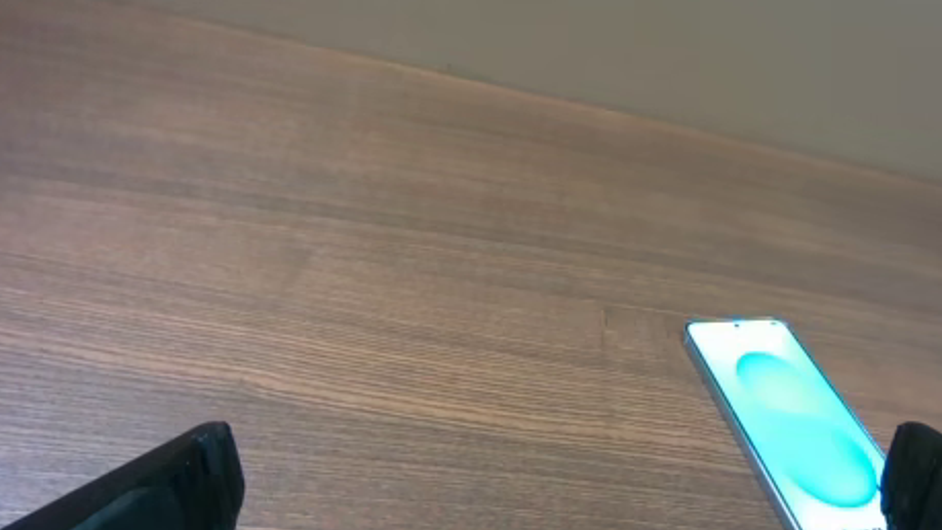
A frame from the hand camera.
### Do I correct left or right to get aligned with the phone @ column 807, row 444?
right

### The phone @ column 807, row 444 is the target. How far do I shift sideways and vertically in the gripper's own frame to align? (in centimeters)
11.5 right, 16.3 down

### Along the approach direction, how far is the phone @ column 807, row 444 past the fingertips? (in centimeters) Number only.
16.8

